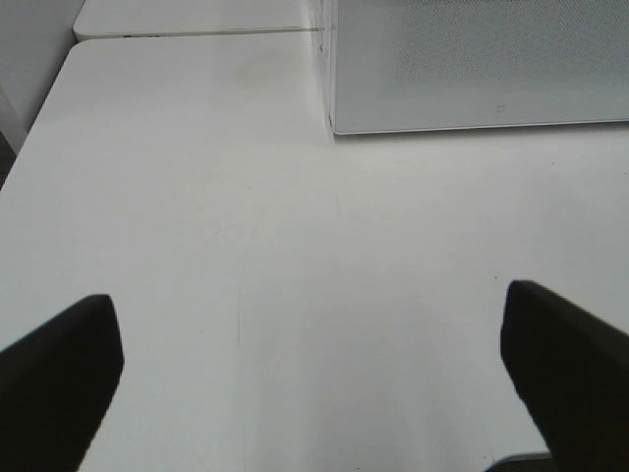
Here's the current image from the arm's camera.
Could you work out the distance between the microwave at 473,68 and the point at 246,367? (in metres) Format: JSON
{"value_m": 0.347}
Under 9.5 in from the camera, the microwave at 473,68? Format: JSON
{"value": false}
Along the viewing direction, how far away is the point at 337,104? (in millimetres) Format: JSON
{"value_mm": 498}
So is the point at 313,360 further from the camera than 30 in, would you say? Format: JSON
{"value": false}
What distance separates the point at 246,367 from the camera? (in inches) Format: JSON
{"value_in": 14.7}
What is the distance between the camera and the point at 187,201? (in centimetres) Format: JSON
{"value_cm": 48.7}
